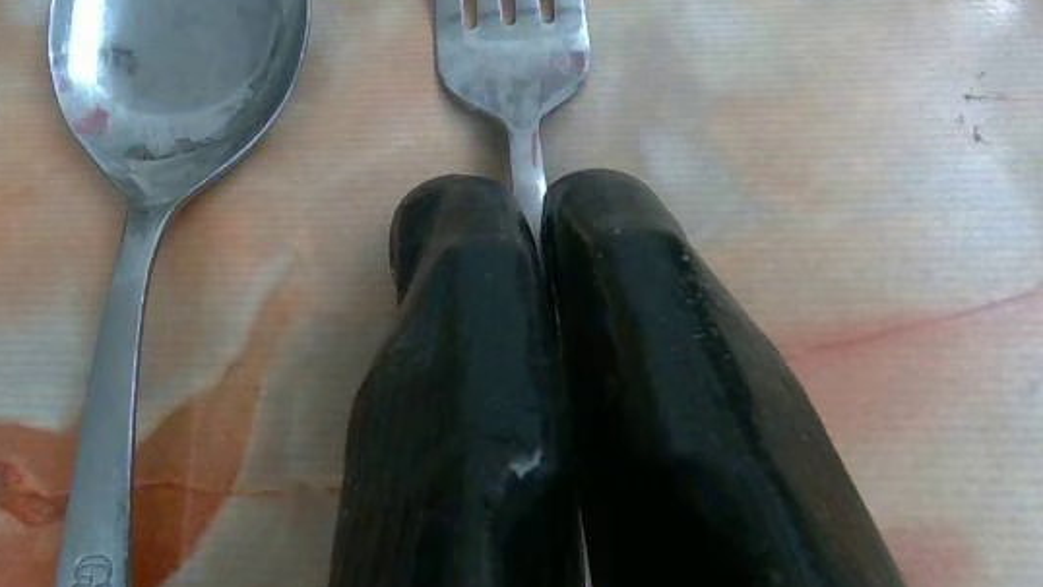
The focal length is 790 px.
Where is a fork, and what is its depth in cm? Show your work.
Location: (514, 70)
Endpoints: (434, 22), (586, 20)
Size in the image = sqrt((586 - 434)^2 + (22 - 20)^2) = 152 px
Actual size: about 2.3 cm
Depth = focal length * actual size / size in the image = 790 * 2.3 / 152 = 12.0 cm
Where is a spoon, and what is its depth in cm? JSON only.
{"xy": [179, 22], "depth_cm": 11.4}
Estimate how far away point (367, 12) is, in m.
0.129
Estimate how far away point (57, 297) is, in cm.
10.9
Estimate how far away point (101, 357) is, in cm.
9.9
